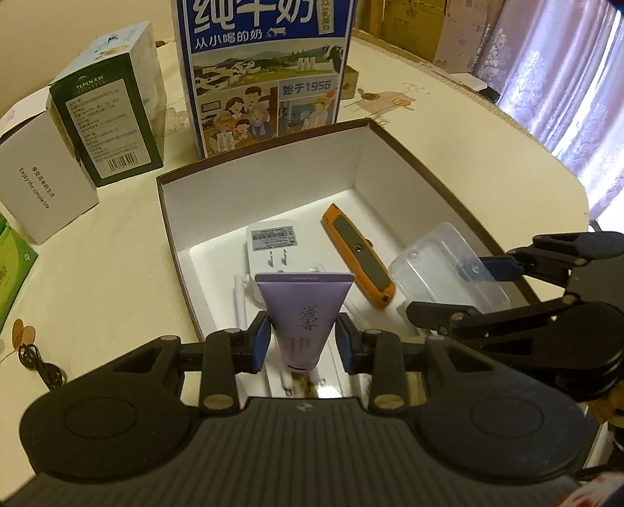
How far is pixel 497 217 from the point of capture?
1.335 feet

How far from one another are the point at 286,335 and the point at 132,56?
0.38 m

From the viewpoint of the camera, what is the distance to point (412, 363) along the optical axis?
0.09 meters

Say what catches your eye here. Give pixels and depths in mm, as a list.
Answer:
- tube (304, 312): 135 mm

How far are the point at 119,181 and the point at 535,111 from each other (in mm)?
1809

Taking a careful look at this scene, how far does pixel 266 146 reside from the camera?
27.5 centimetres

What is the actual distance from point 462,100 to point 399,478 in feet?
2.92

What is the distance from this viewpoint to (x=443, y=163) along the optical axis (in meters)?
0.47

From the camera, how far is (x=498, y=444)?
0.04 metres

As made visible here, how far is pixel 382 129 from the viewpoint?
11.89 inches

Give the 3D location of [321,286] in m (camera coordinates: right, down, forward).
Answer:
(0.008, 0.017, 0.129)

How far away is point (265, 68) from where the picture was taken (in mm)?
315

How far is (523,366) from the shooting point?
8.1 centimetres

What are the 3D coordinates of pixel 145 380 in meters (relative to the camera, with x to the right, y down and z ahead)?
(-0.041, 0.035, 0.062)

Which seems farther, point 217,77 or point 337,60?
point 337,60

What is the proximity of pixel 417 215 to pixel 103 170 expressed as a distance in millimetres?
453

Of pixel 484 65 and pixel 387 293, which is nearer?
pixel 387 293

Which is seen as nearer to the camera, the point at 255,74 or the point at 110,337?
the point at 110,337
